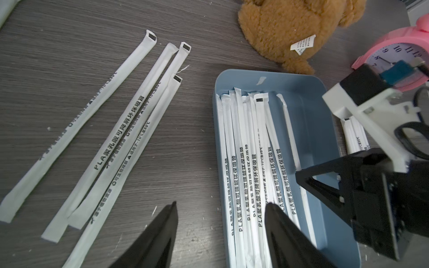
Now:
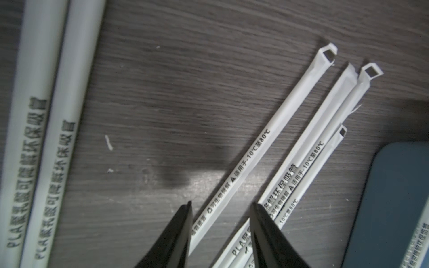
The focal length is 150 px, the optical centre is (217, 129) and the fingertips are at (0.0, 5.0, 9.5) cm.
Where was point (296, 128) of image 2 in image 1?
[142, 76]
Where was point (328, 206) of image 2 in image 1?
[186, 135]
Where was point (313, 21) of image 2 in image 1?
[141, 24]
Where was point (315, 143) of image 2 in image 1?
[155, 83]
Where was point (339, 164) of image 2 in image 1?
[185, 102]
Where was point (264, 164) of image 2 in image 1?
[121, 98]
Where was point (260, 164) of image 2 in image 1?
[116, 98]
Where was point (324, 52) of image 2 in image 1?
[149, 35]
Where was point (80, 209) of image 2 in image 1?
out of view
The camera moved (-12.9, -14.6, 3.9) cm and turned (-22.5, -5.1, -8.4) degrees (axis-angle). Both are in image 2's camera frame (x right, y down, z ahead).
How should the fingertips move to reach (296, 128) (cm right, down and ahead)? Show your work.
Same point in image 1: (142, 76)
Lens distortion: small
Corrected for the turn = (142, 76) rotated by (22.5, 5.1, 8.4) degrees = (155, -14)
Shift in y = -14 − 128 = -142 px
Pixels from centre = -14 − 129 = -143 px
Depth = (focal length × move down − pixels from centre × move ahead) ÷ shift = (150 × (-14.6) − (-143) × 3.9) ÷ (-142) = (-2190 − (-557.7)) ÷ (-142) = -1632.3 ÷ (-142) = 11.5 cm
Right of the camera = (x − centre x) × depth ÷ focal length = (296 − 217) × 11.5 ÷ 150 = 6.1 cm
Down from the camera = (y − centre y) × depth ÷ focal length = (128 − 129) × 11.5 ÷ 150 = -0.1 cm
From the fingertips = (right, down, depth) − fingertips = (6.1, -0.1, 11.5) − (0.0, 5.0, 9.5) = (6.1, -5.1, 2.0) cm
If I closed now, would that point be between the fingertips? no
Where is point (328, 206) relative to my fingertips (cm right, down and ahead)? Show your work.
Same point in image 1: (186, 135)
Lens distortion: small
Corrected for the turn = (186, 135) rotated by (22.5, 5.1, 8.4) degrees = (202, 70)
Shift in y = 70 − 206 = -136 px
Pixels from centre = 70 − 129 = -59 px
Depth = (focal length × move down − pixels from centre × move ahead) ÷ shift = (150 × (-14.6) − (-59) × 3.9) ÷ (-136) = (-2190 − (-230.1)) ÷ (-136) = -1959.9 ÷ (-136) = 14.4 cm
Right of the camera ≈ 10.6 cm
Down from the camera ≈ 6.9 cm
From the fingertips = (right, down, depth) − fingertips = (10.6, 6.9, 14.4) − (0.0, 5.0, 9.5) = (10.6, 1.9, 4.9) cm
If I closed now, would that point be between the fingertips? no
